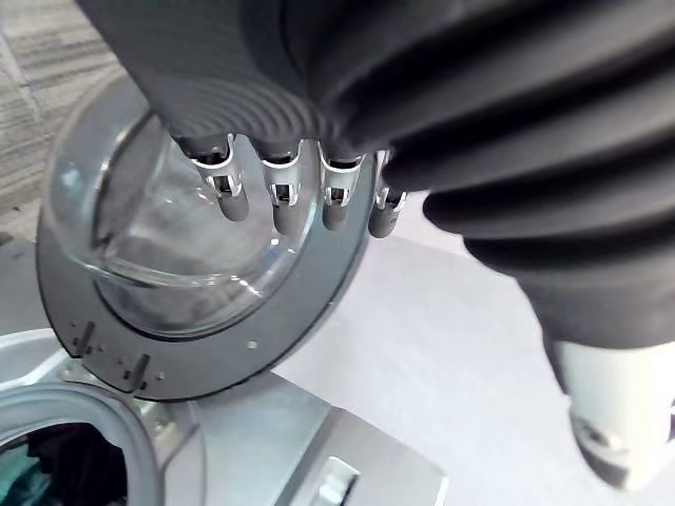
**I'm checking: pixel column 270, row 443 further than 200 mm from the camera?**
yes

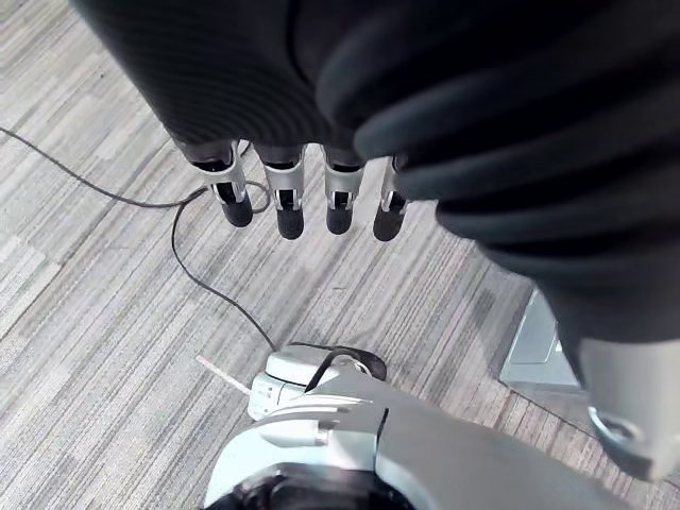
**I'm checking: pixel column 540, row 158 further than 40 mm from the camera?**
yes

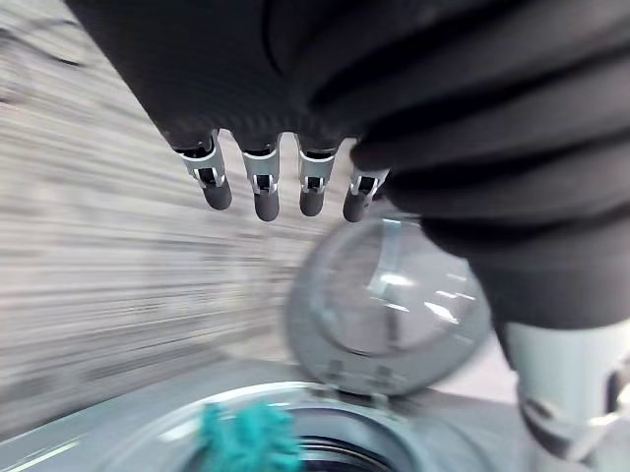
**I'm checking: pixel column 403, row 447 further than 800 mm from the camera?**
no

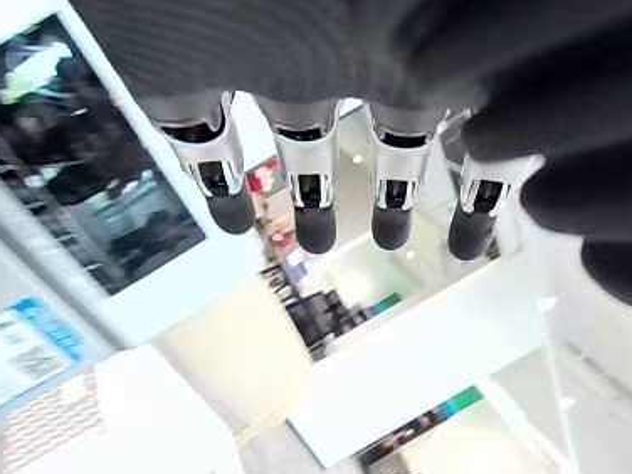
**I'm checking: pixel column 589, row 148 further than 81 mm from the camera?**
no

